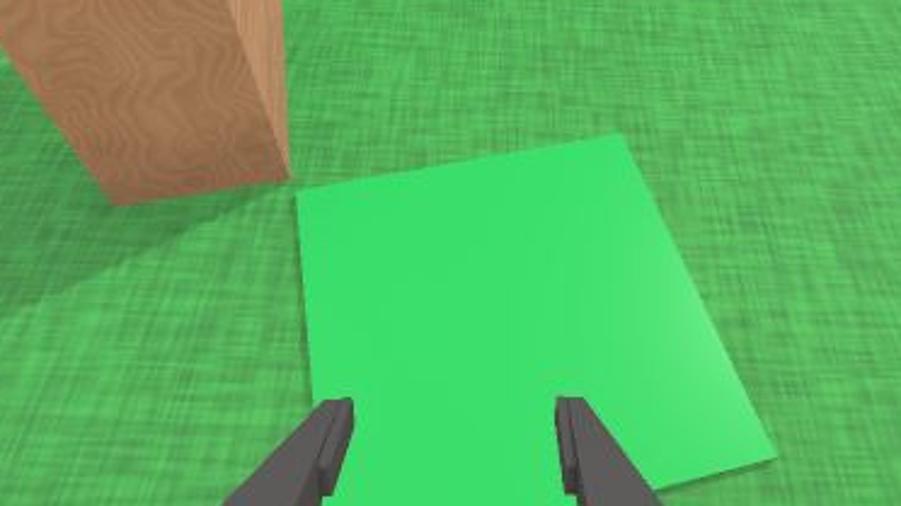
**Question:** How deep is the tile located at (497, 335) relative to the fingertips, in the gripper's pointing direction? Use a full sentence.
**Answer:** The fingertips would draw level with the tile located at (497, 335) after a forward move of 41mm.

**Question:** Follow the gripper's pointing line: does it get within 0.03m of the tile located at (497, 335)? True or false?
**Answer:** True.

